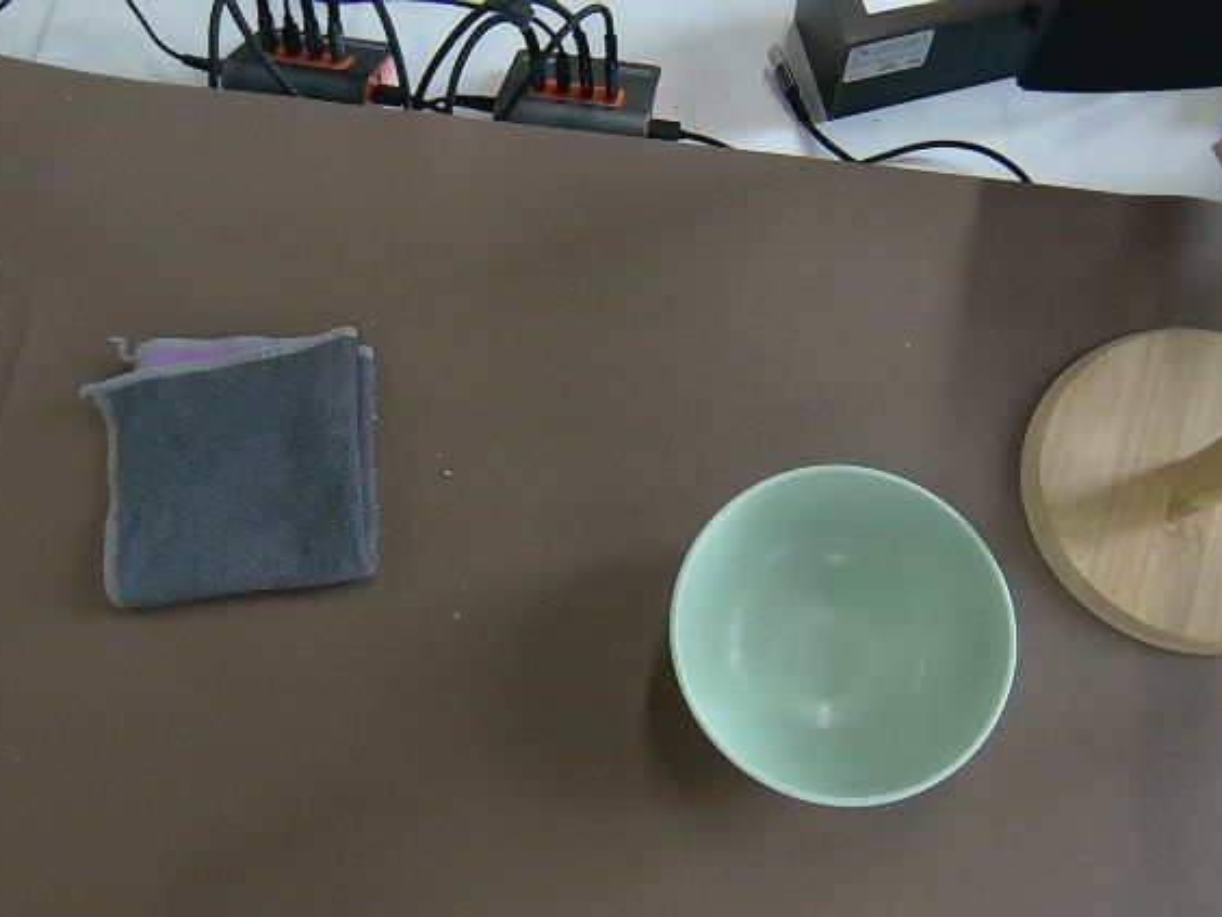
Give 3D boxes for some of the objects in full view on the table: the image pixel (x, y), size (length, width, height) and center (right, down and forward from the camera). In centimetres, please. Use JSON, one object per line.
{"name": "light green bowl", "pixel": [843, 636], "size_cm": [12.9, 12.9, 5.4], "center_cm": [9.2, 7.5, 41.4]}

